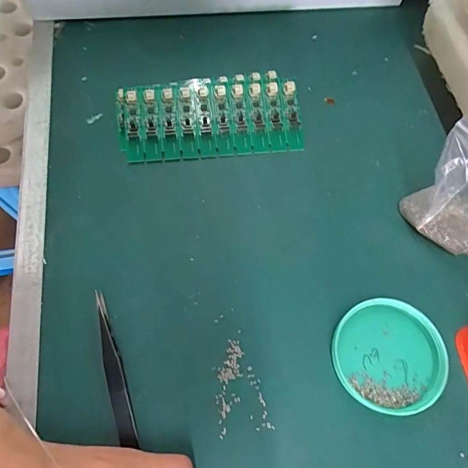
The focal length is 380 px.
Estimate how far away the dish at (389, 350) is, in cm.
23.7
